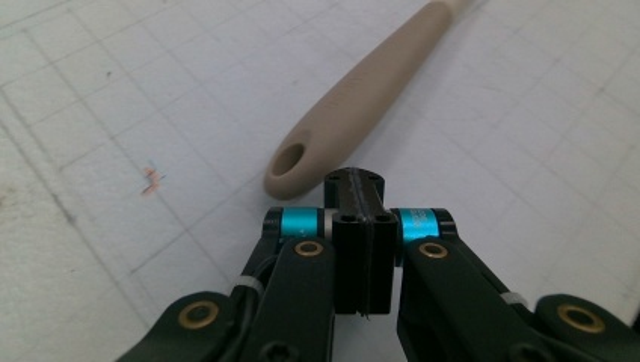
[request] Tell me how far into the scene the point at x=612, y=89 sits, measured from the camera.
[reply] About 15.5 centimeters
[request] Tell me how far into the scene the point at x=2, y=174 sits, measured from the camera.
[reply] About 11.2 centimeters
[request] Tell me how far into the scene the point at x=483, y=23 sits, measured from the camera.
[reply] About 16.7 centimeters
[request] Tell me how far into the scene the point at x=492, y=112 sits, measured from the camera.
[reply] About 14.2 centimeters
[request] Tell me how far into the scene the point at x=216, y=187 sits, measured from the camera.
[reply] About 11.7 centimeters
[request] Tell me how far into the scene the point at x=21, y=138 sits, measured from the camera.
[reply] About 11.8 centimeters
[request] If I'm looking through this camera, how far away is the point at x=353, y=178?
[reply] About 9.4 centimeters
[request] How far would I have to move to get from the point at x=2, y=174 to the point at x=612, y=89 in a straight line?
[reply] About 25.5 centimeters
